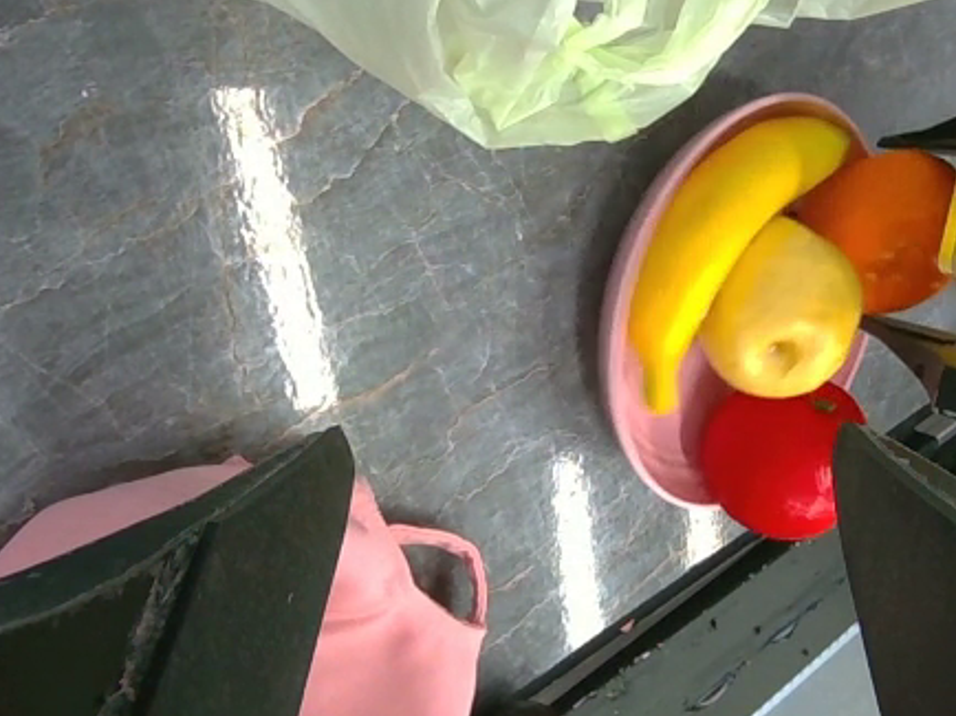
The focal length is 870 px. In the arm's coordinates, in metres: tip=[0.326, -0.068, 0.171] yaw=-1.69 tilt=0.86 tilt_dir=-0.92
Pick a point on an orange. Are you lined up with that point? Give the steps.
Orange: pixel (882, 208)
Going straight down, the gripper lands at: (258, 268)
Error right in the picture ≈ 0.266 m
Error up in the picture ≈ -0.005 m, after correcting for the viewing angle (in raw pixels, the point is above the landing spot)
Picture right, in the arm's axes = (cos(yaw), sin(yaw)) = (cos(-1.69), sin(-1.69)) = (-0.119, -0.993)
Picture up, in the arm's axes = (-sin(yaw), cos(yaw)) = (0.993, -0.119)
Move = error right · picture right + error up · picture up = 0.266 · (-0.119, -0.993) + (-0.005) · (0.993, -0.119) = (-0.037, -0.264) m
Target = tip + move = (0.326, -0.068) + (-0.037, -0.264) = (0.289, -0.332) m
Length of the move = √((-0.037)² + (-0.264)²) = 0.267 m
Lined up (within 0.02 m)? 0.267 ≥ 0.02, so no
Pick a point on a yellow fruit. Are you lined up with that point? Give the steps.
Yellow fruit: pixel (778, 329)
Going straight down, the gripper lands at: (258, 268)
Error right in the picture ≈ 0.185 m
Error up in the picture ≈ -0.044 m
Picture right, in the arm's axes = (cos(yaw), sin(yaw)) = (cos(-1.69), sin(-1.69)) = (-0.119, -0.993)
Picture up, in the arm's axes = (-sin(yaw), cos(yaw)) = (0.993, -0.119)
Move = error right · picture right + error up · picture up = 0.185 · (-0.119, -0.993) + (-0.044) · (0.993, -0.119) = (-0.066, -0.178) m
Target = tip + move = (0.326, -0.068) + (-0.066, -0.178) = (0.260, -0.246) m
Length of the move = √((-0.066)² + (-0.178)²) = 0.190 m
Lined up (within 0.02 m)? 0.190 ≥ 0.02, so no
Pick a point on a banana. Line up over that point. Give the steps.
Banana: pixel (745, 181)
Going straight down, the gripper lands at: (258, 268)
Error right in the picture ≈ 0.193 m
Error up in the picture ≈ 0.012 m
Picture right, in the arm's axes = (cos(yaw), sin(yaw)) = (cos(-1.69), sin(-1.69)) = (-0.119, -0.993)
Picture up, in the arm's axes = (-sin(yaw), cos(yaw)) = (0.993, -0.119)
Move = error right · picture right + error up · picture up = 0.193 · (-0.119, -0.993) + 0.012 · (0.993, -0.119) = (-0.011, -0.193) m
Target = tip + move = (0.326, -0.068) + (-0.011, -0.193) = (0.315, -0.261) m
Length of the move = √((-0.011)² + (-0.193)²) = 0.193 m
Lined up before moving (within 0.02 m)? 0.193 ≥ 0.02, so no
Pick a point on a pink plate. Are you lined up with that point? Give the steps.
Pink plate: pixel (661, 443)
Going straight down, the gripper lands at: (258, 268)
Error right in the picture ≈ 0.173 m
Error up in the picture ≈ -0.112 m
Picture right, in the arm's axes = (cos(yaw), sin(yaw)) = (cos(-1.69), sin(-1.69)) = (-0.119, -0.993)
Picture up, in the arm's axes = (-sin(yaw), cos(yaw)) = (0.993, -0.119)
Move = error right · picture right + error up · picture up = 0.173 · (-0.119, -0.993) + (-0.112) · (0.993, -0.119) = (-0.132, -0.158) m
Target = tip + move = (0.326, -0.068) + (-0.132, -0.158) = (0.194, -0.226) m
Length of the move = √((-0.132)² + (-0.158)²) = 0.206 m
Lined up (within 0.02 m)? 0.206 ≥ 0.02, so no
